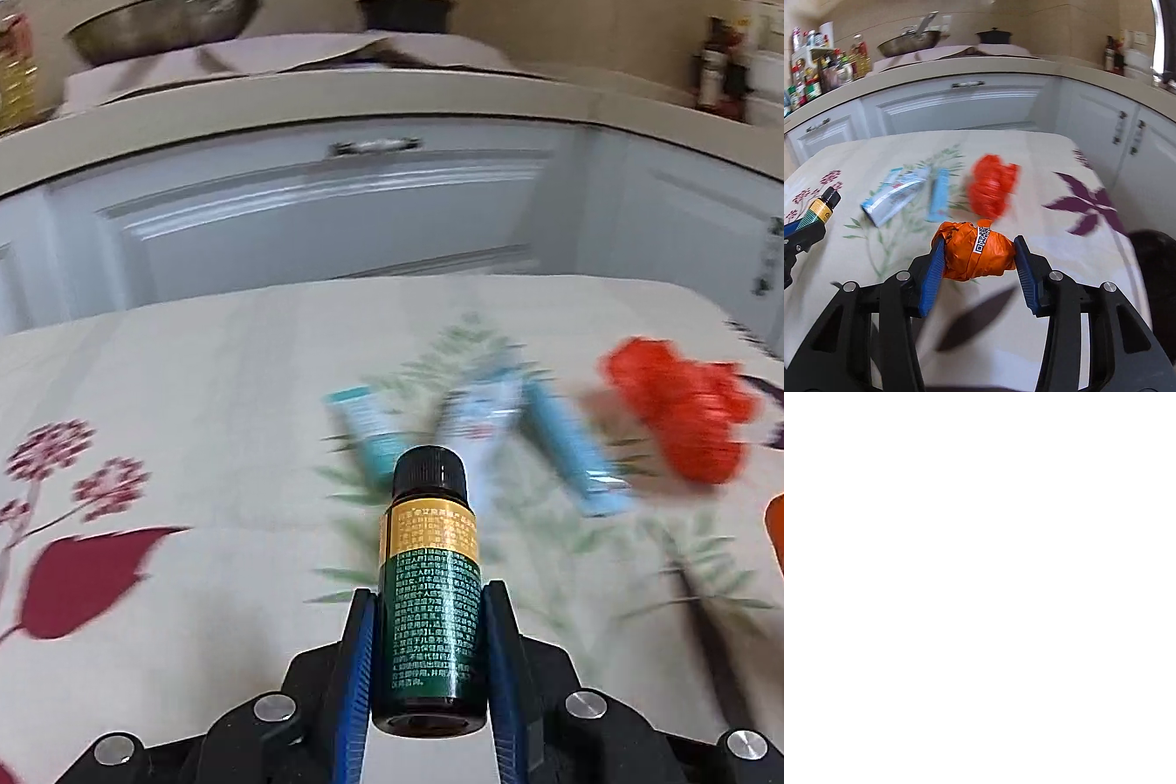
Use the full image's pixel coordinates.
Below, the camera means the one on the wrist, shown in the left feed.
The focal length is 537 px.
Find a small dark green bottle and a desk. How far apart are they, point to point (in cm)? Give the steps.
Small dark green bottle: pixel (427, 599), depth ≈ 10.7 cm
Desk: pixel (212, 375), depth ≈ 30.3 cm
Gap across the image ≈ 15.6 cm
Depth gap = 30.3 - 10.7 = 19.6 cm
Total distance = sqrt(gap across the image^2 + depth gap^2) = sqrt(15.6^2 + 19.6^2) = 25.1 cm
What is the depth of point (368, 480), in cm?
23.6
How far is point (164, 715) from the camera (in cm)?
14.9
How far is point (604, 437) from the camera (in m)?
0.267
